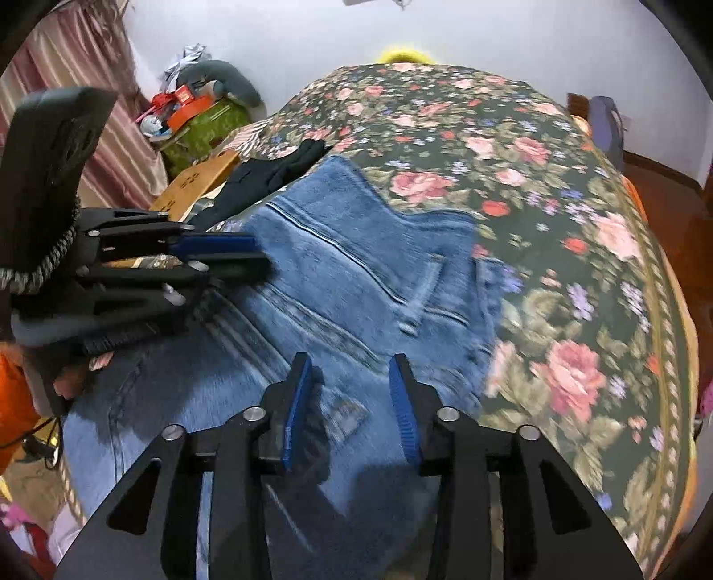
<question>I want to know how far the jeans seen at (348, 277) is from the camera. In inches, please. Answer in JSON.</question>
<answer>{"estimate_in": 6.1}</answer>
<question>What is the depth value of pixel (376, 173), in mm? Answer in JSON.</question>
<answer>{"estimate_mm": 275}</answer>
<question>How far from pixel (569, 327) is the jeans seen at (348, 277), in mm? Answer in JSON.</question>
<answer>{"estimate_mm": 163}</answer>
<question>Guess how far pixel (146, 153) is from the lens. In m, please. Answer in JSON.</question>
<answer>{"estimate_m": 1.223}</answer>
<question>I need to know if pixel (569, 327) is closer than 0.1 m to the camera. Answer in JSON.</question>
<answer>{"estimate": false}</answer>
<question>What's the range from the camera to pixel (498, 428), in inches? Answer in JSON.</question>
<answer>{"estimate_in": 5.3}</answer>
